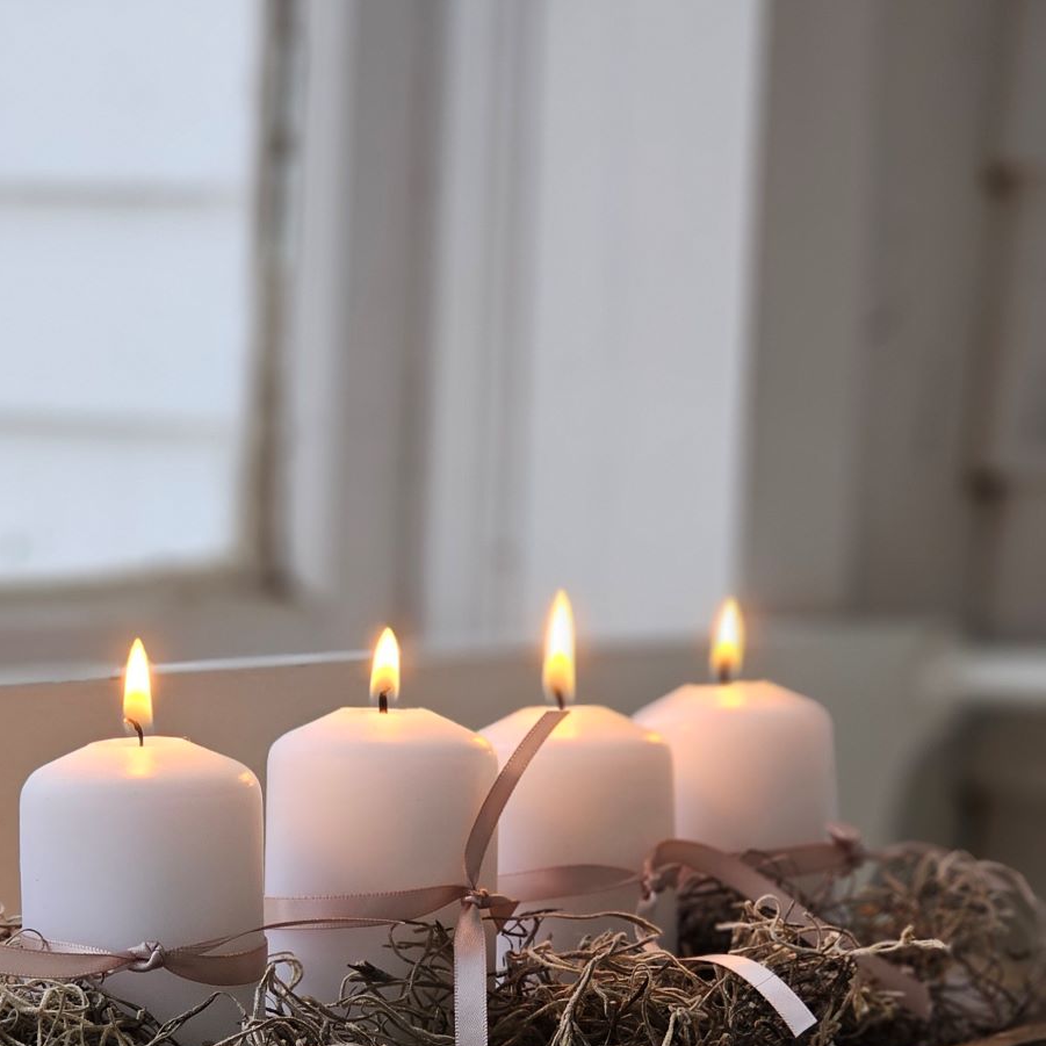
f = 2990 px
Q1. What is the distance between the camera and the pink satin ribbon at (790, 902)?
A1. 92.8 cm

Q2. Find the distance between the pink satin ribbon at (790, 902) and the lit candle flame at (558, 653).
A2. 11.6 cm

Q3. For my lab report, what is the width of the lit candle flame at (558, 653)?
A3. 0.9 cm

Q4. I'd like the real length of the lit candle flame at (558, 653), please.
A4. 3.9 cm

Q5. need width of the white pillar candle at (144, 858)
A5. 7.2 cm

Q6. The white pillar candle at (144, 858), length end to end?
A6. 11.2 cm

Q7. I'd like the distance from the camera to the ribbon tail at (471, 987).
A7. 84.5 cm

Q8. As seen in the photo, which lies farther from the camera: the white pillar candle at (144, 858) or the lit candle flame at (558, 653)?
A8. the lit candle flame

